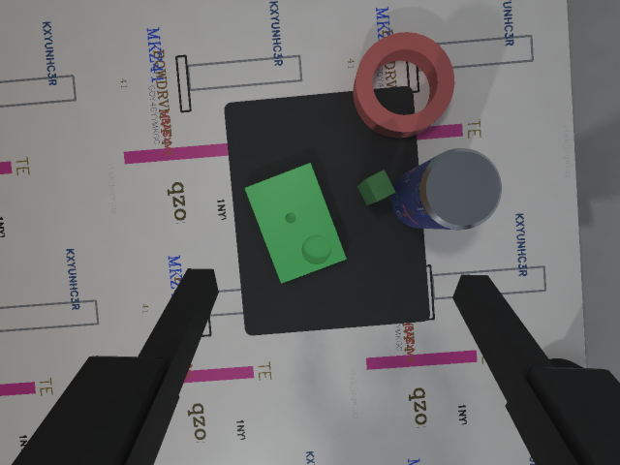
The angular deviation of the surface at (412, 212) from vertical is 0°.
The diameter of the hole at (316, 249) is 3.6 centimetres.
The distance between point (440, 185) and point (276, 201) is 18.5 centimetres.
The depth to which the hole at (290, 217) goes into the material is 0.5 centimetres.
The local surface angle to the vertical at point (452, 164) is 90°.
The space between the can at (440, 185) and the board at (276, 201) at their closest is 7.6 centimetres.
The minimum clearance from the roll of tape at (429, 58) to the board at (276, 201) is 8.6 centimetres.
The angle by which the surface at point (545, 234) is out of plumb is 90°.
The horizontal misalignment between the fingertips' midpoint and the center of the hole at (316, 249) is 0.9 centimetres.
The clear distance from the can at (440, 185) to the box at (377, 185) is 0.9 centimetres.
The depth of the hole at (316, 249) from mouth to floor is 0.5 centimetres.
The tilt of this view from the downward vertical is 2°.
